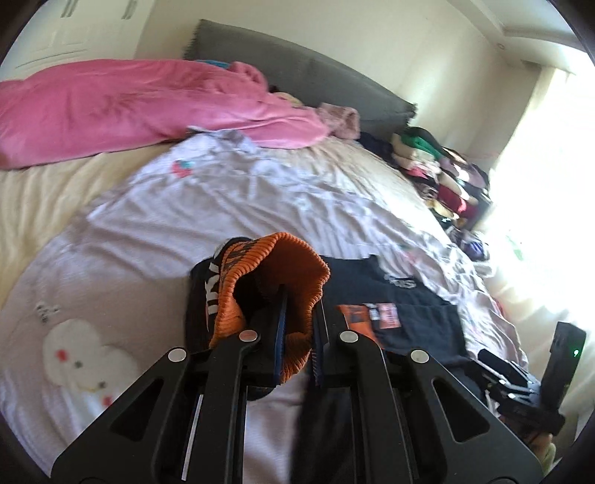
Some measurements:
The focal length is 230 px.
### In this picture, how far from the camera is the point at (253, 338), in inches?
2.9

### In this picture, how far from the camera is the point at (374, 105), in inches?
68.5

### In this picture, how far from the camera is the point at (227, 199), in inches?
15.9

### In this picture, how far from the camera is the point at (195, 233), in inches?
12.2

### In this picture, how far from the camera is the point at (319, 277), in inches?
4.0

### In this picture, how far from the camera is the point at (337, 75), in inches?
63.5

